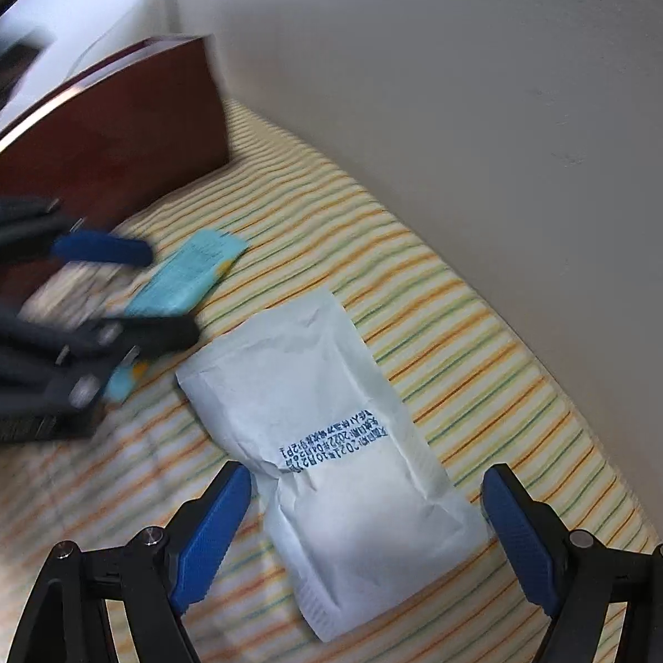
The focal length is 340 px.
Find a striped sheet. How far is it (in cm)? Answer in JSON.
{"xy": [461, 644], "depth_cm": 8.5}
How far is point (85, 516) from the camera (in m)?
0.09
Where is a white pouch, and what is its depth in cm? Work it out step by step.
Position in the image: (316, 372)
Opposite edges: (262, 498), (406, 410)
Size in the image = √((406 − 262)² + (498 − 410)²) = 169 px
Physical size ≈ 5.4 cm
Depth = focal length × physical size ÷ size in the image = 340 × 5.4 ÷ 169 = 10.9 cm
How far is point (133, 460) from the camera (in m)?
0.10
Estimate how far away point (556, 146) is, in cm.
6.9
